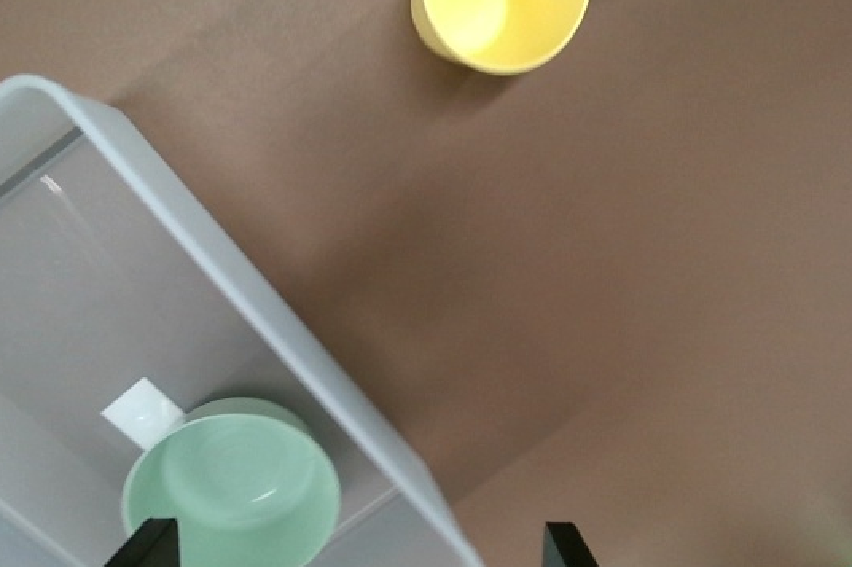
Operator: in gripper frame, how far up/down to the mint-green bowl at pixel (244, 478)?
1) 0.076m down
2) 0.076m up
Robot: 1
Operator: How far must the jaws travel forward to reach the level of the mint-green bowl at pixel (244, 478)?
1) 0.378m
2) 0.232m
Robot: 2
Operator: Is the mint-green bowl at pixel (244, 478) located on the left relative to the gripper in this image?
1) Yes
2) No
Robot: 1
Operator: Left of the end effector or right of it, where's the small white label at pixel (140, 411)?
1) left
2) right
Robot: 1
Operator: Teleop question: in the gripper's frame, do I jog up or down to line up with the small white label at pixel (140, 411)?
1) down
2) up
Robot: 1
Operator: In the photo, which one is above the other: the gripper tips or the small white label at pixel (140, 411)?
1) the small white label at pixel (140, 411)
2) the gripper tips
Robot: 1
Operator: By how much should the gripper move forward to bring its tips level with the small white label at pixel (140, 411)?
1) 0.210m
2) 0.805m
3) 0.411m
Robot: 1
